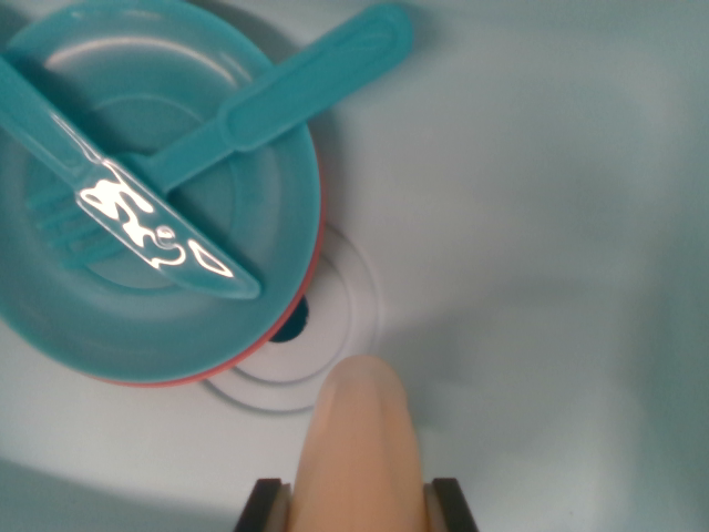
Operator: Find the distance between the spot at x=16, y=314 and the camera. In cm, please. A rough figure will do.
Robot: 18 cm
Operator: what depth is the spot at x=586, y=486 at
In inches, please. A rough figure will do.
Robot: 7 in
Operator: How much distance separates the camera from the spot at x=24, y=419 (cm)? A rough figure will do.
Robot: 20 cm
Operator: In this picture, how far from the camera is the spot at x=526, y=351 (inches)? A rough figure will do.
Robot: 7 in
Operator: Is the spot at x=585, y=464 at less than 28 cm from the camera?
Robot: yes
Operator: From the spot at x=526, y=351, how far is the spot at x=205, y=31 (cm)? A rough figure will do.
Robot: 12 cm
